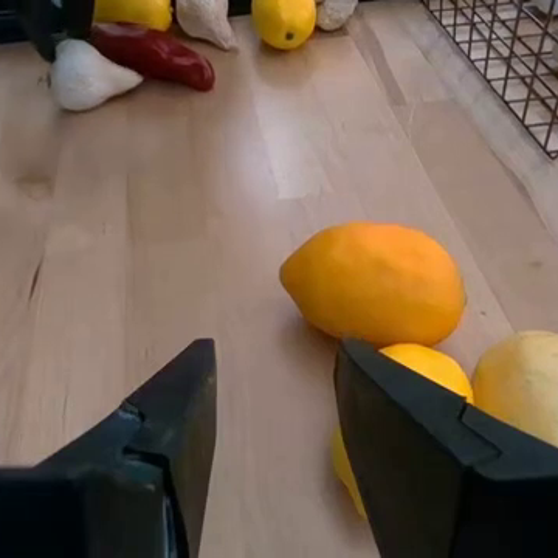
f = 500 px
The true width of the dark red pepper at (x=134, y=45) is 3.6 cm.
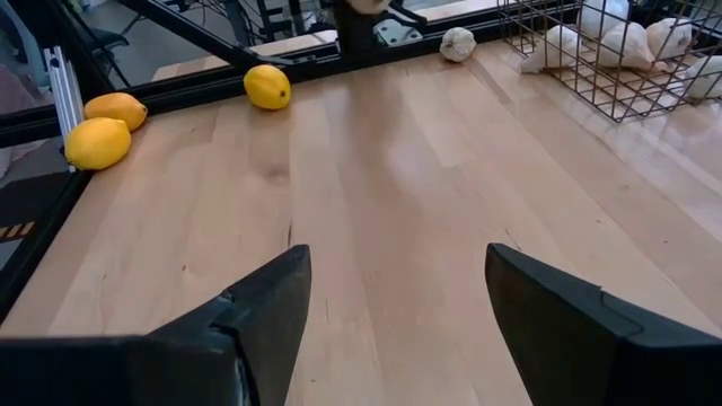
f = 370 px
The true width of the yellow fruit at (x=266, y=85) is 5.4 cm.
